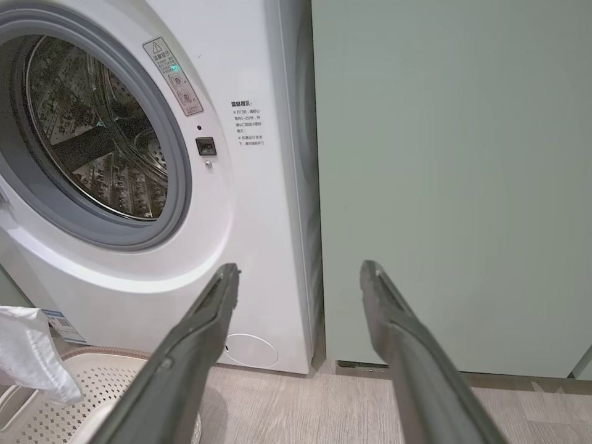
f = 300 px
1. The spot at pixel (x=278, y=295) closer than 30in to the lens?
Yes.
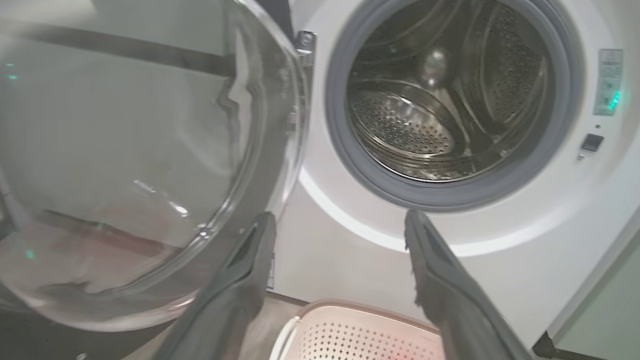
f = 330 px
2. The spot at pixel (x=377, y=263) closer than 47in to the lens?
Yes.
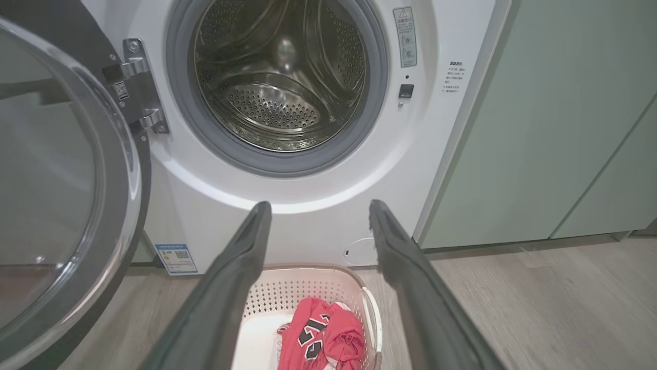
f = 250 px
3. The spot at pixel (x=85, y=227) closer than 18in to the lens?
Yes.
